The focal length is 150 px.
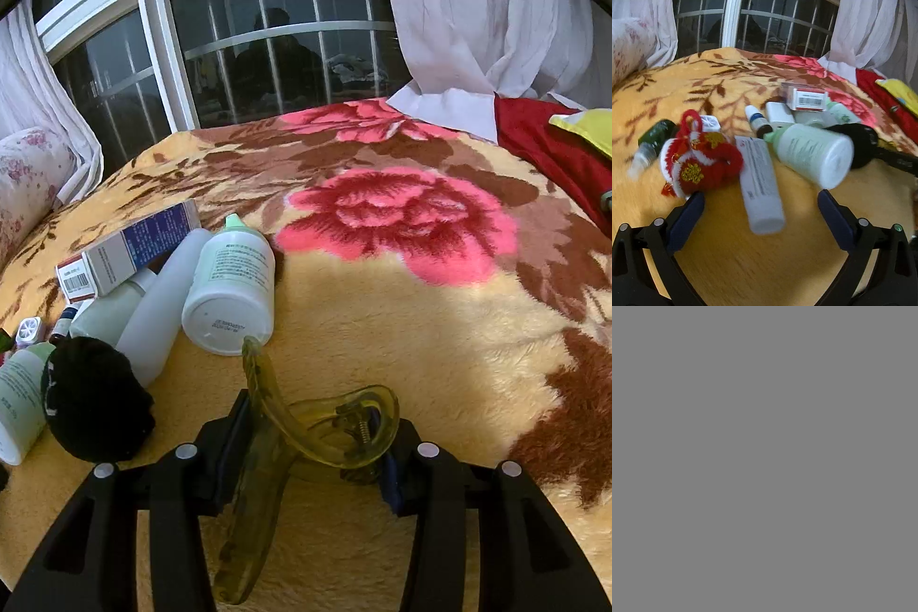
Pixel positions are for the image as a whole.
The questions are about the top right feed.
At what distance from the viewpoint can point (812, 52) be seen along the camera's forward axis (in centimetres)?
62.3

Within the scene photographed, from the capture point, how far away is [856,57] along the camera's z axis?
1.602 feet

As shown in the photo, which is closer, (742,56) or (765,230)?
(765,230)

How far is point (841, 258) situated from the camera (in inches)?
2.92

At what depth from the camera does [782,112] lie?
0.21 metres

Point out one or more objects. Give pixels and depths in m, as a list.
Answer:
- white tube [760, 183]: 0.098 m

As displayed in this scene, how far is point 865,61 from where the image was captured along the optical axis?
19.55 inches

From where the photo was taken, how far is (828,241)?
0.09m

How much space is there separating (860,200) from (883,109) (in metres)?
0.53

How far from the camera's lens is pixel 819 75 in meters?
0.46

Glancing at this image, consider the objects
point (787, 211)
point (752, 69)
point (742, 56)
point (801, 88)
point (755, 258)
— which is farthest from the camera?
point (742, 56)

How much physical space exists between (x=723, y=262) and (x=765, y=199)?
5.2 cm

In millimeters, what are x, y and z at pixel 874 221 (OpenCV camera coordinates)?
(103, 64, 95)

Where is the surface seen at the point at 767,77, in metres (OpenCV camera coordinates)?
(0.008, -0.196, 0.344)

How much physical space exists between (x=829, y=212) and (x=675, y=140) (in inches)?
4.76

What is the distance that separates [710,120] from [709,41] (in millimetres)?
597

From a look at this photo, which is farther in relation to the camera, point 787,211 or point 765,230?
point 787,211

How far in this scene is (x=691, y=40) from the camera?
455 mm
